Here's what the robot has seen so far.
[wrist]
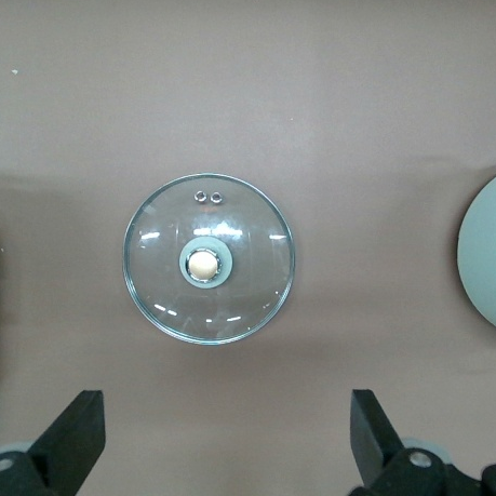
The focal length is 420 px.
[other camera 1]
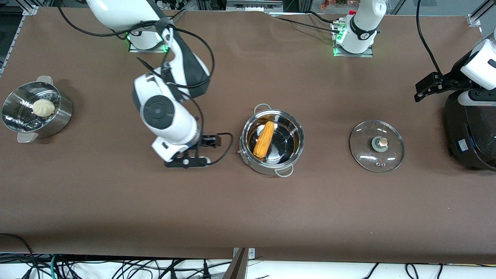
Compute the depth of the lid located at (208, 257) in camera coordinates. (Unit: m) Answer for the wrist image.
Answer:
0.529
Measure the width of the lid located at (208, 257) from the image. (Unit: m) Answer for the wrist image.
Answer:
0.235
